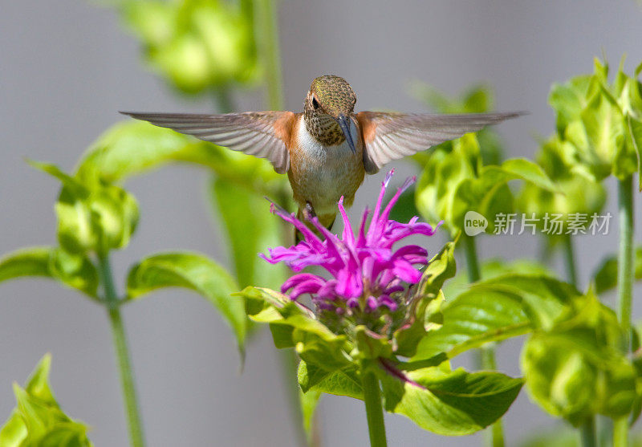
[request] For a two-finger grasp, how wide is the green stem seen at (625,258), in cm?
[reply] 0.3 cm
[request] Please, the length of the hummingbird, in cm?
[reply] 12.1 cm
